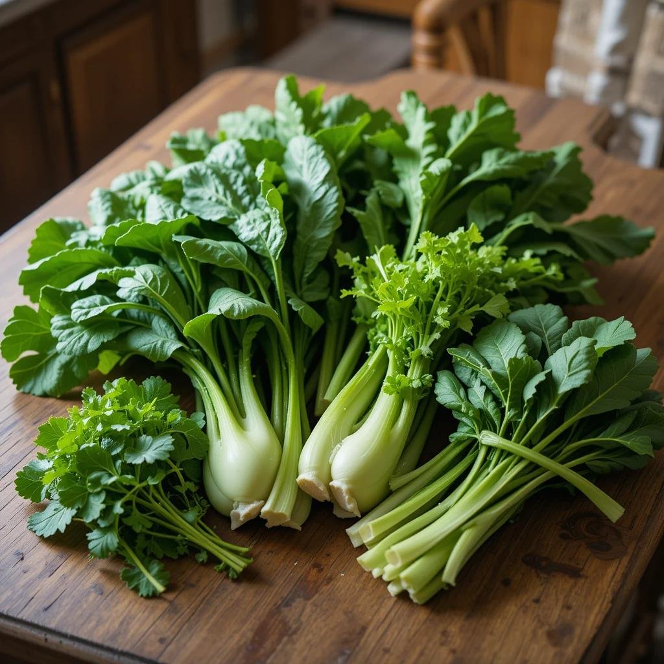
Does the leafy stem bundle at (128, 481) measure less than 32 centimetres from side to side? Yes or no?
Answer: yes
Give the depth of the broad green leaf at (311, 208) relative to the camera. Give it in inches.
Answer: 58.1 inches
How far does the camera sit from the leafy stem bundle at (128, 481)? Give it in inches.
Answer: 48.8 inches
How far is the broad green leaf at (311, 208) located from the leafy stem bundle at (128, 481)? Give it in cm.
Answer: 38.8 centimetres
